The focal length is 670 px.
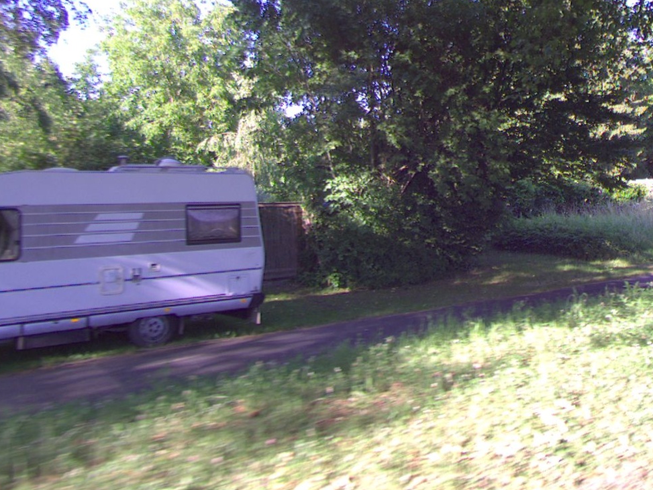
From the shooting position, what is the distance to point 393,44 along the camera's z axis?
59.3ft

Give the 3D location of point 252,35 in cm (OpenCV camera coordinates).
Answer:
(-212, -580, 1927)

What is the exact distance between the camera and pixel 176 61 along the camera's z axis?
52.8m

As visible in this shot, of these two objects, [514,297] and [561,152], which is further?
[561,152]

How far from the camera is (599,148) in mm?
17140

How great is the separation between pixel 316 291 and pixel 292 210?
7.81ft

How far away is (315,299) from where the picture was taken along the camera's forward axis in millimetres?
15355

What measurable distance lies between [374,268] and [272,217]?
9.37 ft

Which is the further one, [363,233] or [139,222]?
[363,233]

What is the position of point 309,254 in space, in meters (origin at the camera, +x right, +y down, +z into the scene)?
(-0.38, 0.22, 17.23)

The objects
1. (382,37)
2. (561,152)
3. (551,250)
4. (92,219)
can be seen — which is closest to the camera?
(92,219)

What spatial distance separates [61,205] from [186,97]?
40.3 m

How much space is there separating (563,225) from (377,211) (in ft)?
29.1

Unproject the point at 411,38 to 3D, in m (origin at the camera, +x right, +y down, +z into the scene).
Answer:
(2.00, -4.75, 15.52)

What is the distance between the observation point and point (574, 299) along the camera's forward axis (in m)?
13.4

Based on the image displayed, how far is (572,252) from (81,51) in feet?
141

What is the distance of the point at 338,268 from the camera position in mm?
17058

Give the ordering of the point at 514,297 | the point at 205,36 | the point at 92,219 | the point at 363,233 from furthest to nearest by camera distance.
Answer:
the point at 205,36, the point at 363,233, the point at 514,297, the point at 92,219

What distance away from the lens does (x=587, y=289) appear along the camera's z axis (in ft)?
48.1

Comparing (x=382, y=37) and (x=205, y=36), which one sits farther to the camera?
(x=205, y=36)

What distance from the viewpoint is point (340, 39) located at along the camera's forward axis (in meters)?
16.9

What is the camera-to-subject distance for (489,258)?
816 inches

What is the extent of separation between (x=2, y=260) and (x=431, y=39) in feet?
37.2
